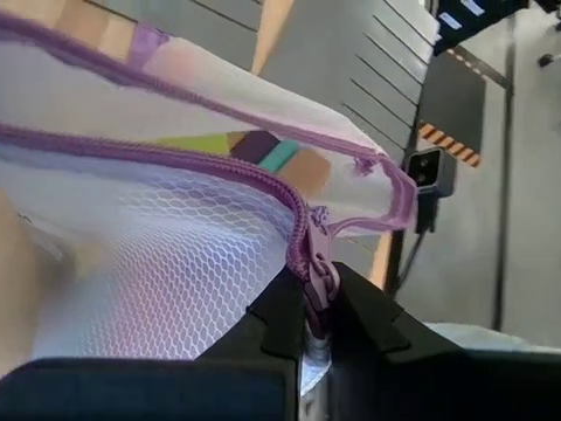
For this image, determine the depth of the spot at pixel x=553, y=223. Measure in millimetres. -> It's 2206 mm away.
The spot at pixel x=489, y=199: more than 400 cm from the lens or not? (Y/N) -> N
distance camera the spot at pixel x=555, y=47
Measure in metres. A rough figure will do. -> Its depth is about 2.57 m.
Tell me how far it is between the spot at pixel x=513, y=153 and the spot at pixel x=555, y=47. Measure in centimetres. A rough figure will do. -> It's about 106 cm.
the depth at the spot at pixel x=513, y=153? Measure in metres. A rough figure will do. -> Approximately 2.12 m.
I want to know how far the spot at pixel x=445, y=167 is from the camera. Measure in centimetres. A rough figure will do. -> Roughly 39 cm from the viewpoint.
